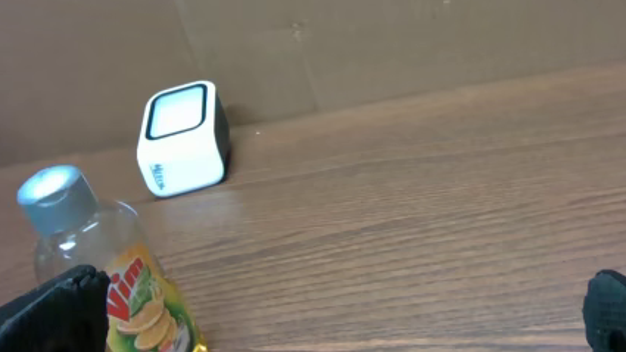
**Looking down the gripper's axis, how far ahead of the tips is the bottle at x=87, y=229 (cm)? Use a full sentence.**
Along the tool axis, the bottle at x=87, y=229 sits beyond the tool tip by 13.5 centimeters.

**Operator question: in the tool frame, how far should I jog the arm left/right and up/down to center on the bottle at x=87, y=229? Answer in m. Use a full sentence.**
The alignment correction needed for the bottle at x=87, y=229 in the tool frame is 0.146 meters to the left and 0.090 meters down.

